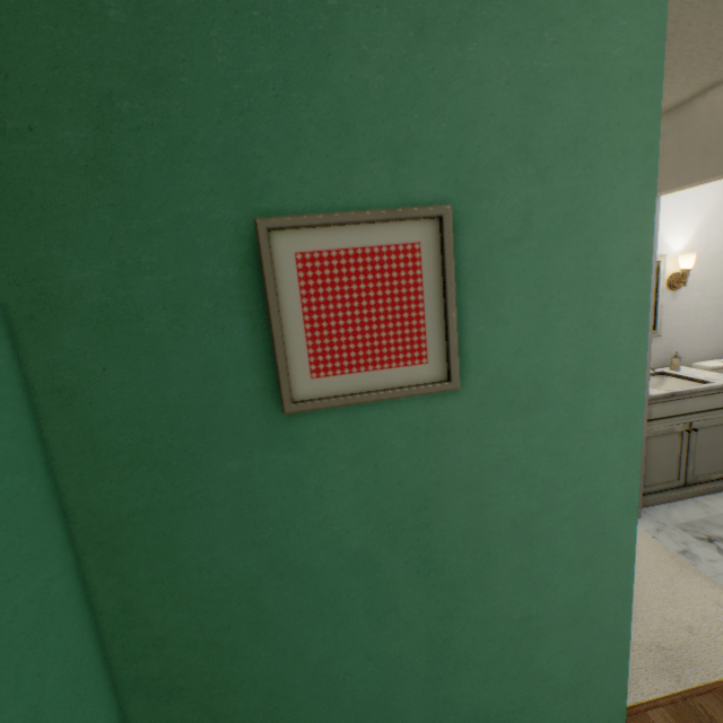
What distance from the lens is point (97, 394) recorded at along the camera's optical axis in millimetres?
642

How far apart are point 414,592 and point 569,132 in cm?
101

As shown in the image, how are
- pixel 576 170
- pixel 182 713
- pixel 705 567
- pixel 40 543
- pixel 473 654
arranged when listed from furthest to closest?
pixel 705 567
pixel 473 654
pixel 182 713
pixel 576 170
pixel 40 543

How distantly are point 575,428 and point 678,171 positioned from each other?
1951 millimetres

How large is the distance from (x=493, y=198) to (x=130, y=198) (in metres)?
0.64

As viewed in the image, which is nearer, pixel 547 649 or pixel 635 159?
pixel 635 159

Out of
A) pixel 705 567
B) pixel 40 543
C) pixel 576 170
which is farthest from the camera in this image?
pixel 705 567

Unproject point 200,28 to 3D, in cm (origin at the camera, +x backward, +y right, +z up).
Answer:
(-57, -25, 52)

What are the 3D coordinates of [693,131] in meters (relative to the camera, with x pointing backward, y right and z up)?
(-1.79, 1.64, 1.14)

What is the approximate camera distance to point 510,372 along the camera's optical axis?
0.76 m

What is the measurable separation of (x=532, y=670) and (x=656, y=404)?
7.53 feet

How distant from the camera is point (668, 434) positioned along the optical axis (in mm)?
2564

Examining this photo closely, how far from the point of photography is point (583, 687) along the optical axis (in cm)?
96

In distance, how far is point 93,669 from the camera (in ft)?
2.28

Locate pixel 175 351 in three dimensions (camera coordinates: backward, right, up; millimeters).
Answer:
(-649, -334, 17)

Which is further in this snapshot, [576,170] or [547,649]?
[547,649]

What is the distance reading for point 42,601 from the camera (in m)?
0.60

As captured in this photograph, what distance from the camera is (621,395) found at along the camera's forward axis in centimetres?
81

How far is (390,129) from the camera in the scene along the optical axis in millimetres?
638

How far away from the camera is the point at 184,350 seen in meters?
0.65

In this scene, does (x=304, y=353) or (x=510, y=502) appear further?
(x=510, y=502)

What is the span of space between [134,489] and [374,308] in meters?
0.57

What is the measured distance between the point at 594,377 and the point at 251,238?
2.52ft
